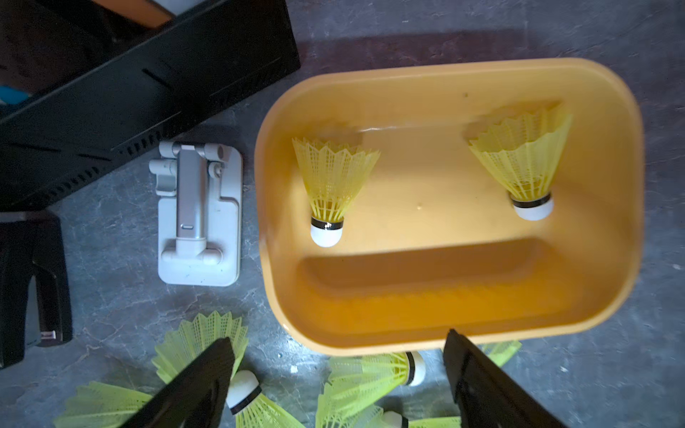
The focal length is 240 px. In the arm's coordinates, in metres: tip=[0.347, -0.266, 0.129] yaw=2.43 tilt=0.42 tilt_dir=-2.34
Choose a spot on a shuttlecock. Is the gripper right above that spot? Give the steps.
Shuttlecock: at (336, 167)
Where the gripper would land: (336, 265)
Gap right in the picture ≈ 0.000 m
Gap up in the picture ≈ 0.075 m
Picture right, in the arm's axes = (cos(yaw), sin(yaw)) = (cos(2.43), sin(2.43)) = (-0.757, 0.653)
Picture up, in the arm's axes = (-sin(yaw), cos(yaw)) = (-0.653, -0.757)
Move = gap right · picture right + gap up · picture up = 0.000 · (-0.757, 0.653) + 0.075 · (-0.653, -0.757) = (-0.049, -0.057) m
Goal = tip + move = (0.347, -0.266) + (-0.049, -0.057) = (0.298, -0.323) m
Length of the move = √((-0.049)² + (-0.057)²) = 0.075 m
Lined up (within 0.02 m)? 0.075 ≥ 0.02, so no
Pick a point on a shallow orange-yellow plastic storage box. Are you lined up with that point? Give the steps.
Shallow orange-yellow plastic storage box: at (439, 262)
Where the gripper would land: (336, 265)
Gap right in the picture ≈ 0.092 m
Gap up in the picture ≈ 0.002 m
Picture right, in the arm's axes = (cos(yaw), sin(yaw)) = (cos(2.43), sin(2.43)) = (-0.757, 0.653)
Picture up, in the arm's axes = (-sin(yaw), cos(yaw)) = (-0.653, -0.757)
Move = gap right · picture right + gap up · picture up = 0.092 · (-0.757, 0.653) + 0.002 · (-0.653, -0.757) = (-0.071, 0.059) m
Goal = tip + move = (0.347, -0.266) + (-0.071, 0.059) = (0.276, -0.207) m
Length of the move = √((-0.071)² + 0.059²) = 0.092 m
Lined up (within 0.02 m)? 0.092 ≥ 0.02, so no
